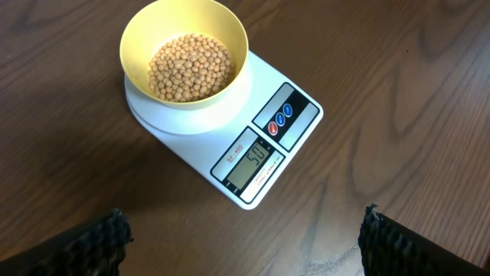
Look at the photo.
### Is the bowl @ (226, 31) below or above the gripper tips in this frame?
The bowl @ (226, 31) appears above the gripper tips in the frame.

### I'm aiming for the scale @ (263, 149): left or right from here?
Right, judging by the image.

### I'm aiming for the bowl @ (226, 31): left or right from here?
Left, judging by the image.

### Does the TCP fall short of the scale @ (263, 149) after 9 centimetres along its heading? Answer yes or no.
Yes

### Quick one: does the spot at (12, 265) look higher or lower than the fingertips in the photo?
The spot at (12, 265) is lower in the photo.

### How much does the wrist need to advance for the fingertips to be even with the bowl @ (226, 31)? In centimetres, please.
Approximately 21.7 centimetres.

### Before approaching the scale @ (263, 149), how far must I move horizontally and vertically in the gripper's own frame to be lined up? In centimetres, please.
The gripper should go 1.9 centimetres right and 6.1 centimetres down.

